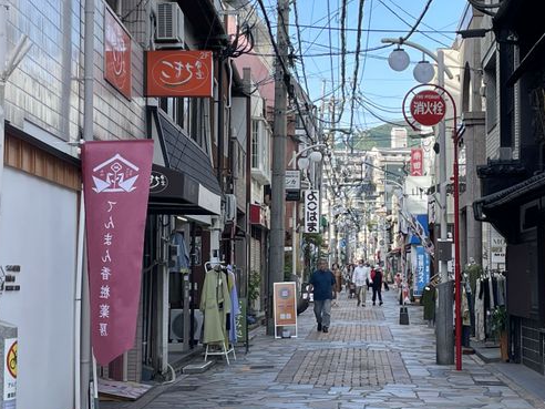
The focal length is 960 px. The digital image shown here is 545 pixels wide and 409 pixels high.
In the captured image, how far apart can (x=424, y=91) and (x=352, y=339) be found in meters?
8.56

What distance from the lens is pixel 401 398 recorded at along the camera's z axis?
14.4 m

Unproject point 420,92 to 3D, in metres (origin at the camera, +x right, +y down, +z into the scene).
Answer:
(3.17, -2.40, 20.34)

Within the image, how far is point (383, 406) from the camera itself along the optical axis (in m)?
13.5

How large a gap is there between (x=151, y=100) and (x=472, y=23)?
1376 cm

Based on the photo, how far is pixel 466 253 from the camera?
29168mm

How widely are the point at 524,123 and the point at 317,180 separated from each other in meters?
36.4

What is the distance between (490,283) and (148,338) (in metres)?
8.09

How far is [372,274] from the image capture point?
49212 mm

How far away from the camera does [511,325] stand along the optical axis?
62.9 feet

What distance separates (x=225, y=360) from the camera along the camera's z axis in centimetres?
2017

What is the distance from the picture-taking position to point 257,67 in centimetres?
4406

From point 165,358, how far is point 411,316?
22.6 metres

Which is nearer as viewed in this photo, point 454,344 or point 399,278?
point 454,344

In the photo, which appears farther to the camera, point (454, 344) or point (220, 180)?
point (220, 180)

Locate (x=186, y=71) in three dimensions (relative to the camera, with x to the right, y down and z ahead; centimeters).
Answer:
(-142, -221, 1598)

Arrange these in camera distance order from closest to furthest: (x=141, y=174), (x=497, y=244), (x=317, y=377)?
(x=141, y=174), (x=317, y=377), (x=497, y=244)

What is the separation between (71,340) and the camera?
448 inches

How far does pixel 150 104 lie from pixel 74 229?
5468mm

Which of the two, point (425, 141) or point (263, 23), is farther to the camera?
point (425, 141)

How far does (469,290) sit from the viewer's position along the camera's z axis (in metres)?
24.2

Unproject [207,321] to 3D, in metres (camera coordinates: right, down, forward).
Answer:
(-1.31, 2.38, 19.53)

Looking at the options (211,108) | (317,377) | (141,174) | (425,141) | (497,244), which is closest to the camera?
(141,174)
